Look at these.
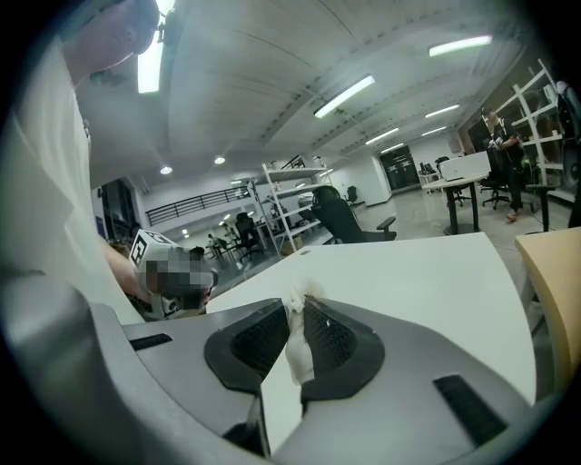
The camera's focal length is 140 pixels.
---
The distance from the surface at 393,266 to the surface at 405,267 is 3.3 cm.
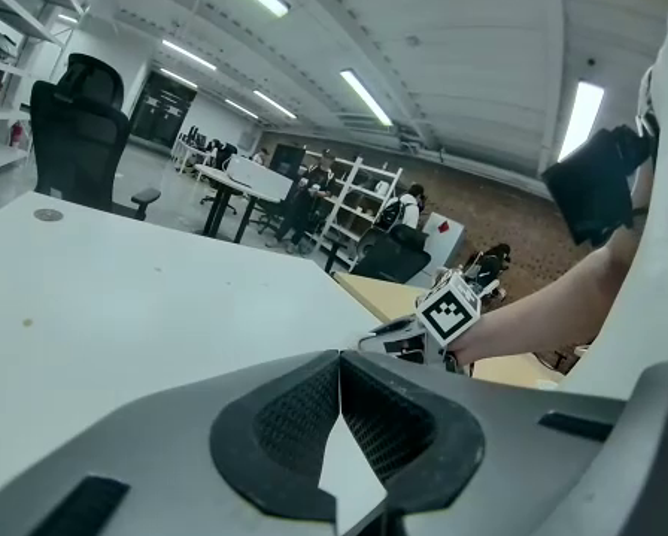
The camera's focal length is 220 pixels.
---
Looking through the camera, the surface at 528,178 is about 245.5 cm away.
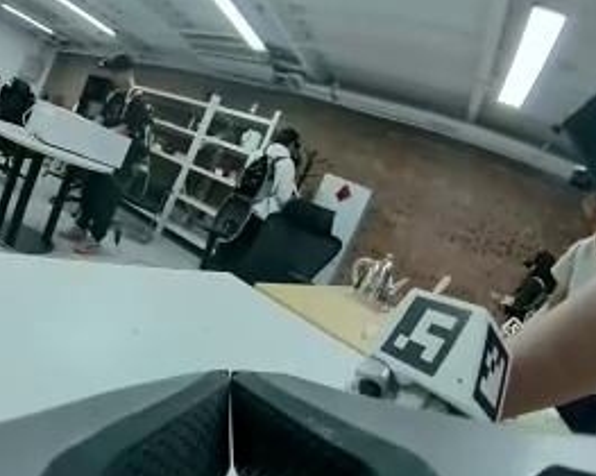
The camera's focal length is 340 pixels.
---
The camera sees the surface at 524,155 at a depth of 336.1 cm.
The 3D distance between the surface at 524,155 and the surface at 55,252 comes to 443.0 cm.
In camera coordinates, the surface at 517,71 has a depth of 213.1 cm.
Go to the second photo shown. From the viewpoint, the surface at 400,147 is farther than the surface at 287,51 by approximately 132.1 cm.
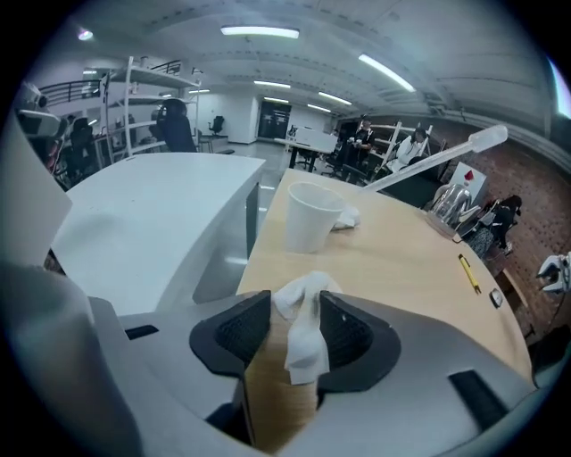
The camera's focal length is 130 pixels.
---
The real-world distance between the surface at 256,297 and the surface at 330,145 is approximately 221.8 cm.
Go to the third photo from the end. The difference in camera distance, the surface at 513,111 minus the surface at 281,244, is -175.3 cm.
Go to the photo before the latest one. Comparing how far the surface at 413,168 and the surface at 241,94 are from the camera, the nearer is the surface at 413,168.
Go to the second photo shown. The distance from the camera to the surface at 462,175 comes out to 325.3 cm.
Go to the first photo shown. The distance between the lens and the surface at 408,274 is 25.5 cm.
